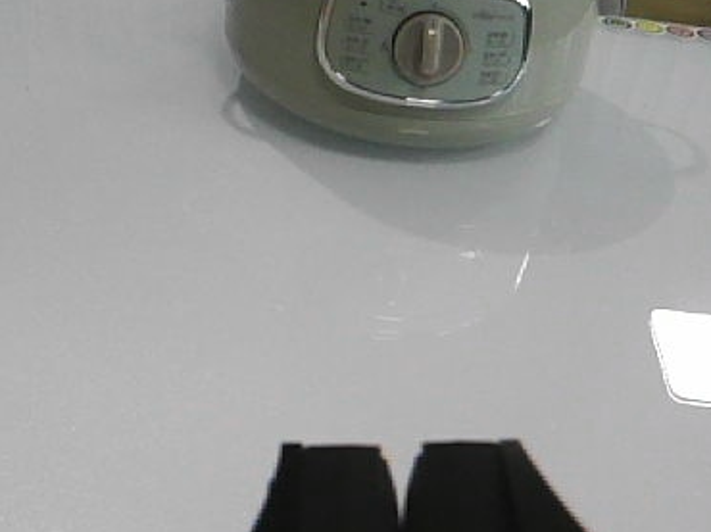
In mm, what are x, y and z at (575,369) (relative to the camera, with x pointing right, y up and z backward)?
(105, -50, -450)

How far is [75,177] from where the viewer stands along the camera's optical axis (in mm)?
542

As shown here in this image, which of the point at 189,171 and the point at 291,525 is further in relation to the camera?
the point at 189,171

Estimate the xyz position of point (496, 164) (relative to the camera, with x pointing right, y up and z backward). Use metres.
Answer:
(0.091, 0.066, -0.607)

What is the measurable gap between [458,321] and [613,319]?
0.084m

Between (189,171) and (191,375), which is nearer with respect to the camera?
(191,375)

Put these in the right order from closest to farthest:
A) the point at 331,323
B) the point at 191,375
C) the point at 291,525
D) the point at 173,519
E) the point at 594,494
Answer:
the point at 291,525, the point at 173,519, the point at 594,494, the point at 191,375, the point at 331,323

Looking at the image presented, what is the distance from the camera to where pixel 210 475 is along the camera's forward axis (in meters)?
0.383

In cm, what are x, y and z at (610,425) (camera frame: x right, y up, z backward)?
(11.4, -7.2, -42.3)

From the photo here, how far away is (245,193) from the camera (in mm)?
548

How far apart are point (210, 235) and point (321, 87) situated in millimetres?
118

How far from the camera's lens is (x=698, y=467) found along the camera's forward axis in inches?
16.08

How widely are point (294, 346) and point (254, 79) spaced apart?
0.738 ft

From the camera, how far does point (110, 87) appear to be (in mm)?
632

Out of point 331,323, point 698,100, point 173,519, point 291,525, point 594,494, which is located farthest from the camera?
point 698,100

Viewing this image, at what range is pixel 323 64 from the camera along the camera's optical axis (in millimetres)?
547

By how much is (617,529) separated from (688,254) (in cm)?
22.2

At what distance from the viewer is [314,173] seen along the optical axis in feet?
1.881

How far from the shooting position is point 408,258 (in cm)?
51.3

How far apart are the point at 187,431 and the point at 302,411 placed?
0.162ft

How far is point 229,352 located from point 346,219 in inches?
5.07

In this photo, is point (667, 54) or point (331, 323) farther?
point (667, 54)

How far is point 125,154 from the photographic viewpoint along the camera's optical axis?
22.39 inches
